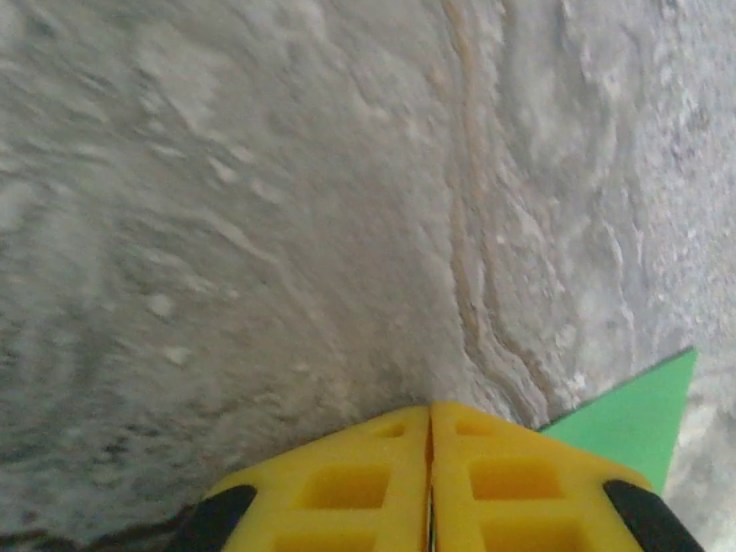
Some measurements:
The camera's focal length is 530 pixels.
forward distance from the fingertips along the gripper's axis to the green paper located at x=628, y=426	3.8 cm
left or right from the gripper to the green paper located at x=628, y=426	right
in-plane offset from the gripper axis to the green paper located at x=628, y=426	right 5.6 cm / down 3.8 cm
